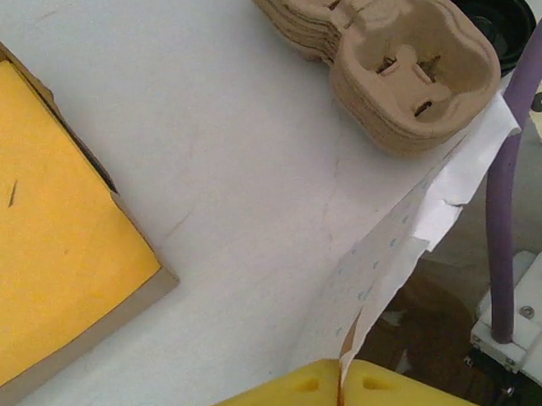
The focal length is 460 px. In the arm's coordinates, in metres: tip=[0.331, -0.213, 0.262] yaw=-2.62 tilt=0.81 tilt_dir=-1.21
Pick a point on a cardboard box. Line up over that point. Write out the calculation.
Cardboard box: at (40, 225)
Spot straight below the gripper: (281, 379)
Gap right in the image ≈ -0.165 m
Gap up in the image ≈ 0.097 m
Image right, in the arm's axes = (cos(yaw), sin(yaw)) = (cos(-2.62), sin(-2.62)) = (-0.867, -0.498)
Image up, in the arm's axes = (-sin(yaw), cos(yaw)) = (0.498, -0.867)
Move = gap right · image right + gap up · image up = -0.165 · (-0.867, -0.498) + 0.097 · (0.498, -0.867) = (0.191, -0.002) m
New position = tip + move = (0.331, -0.213) + (0.191, -0.002) = (0.522, -0.215) m
Distance to move = √(0.191² + (-0.002)²) = 0.191 m
Lined up to begin with (within 0.02 m)? 0.191 ≥ 0.02, so no
